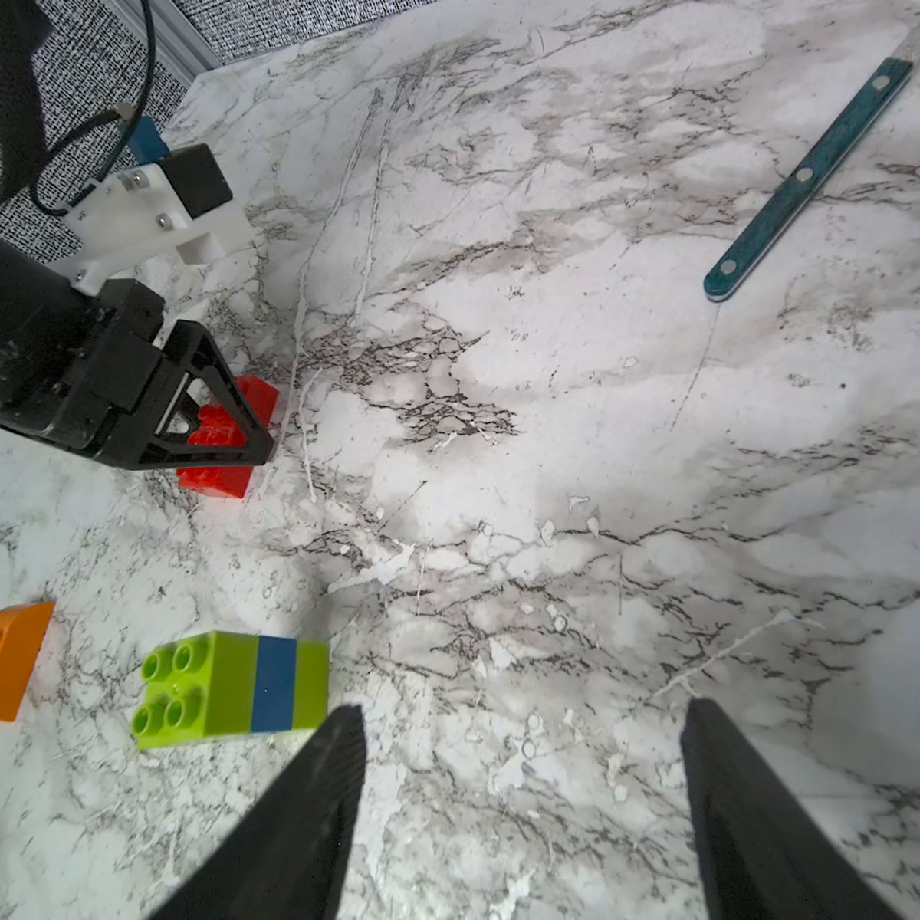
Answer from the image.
side shift to align with the green brick at (197, 672) - 11.1 cm left.
the green brick at (197, 672) forward offset from the gripper tips along the tool axis - 6.2 cm.
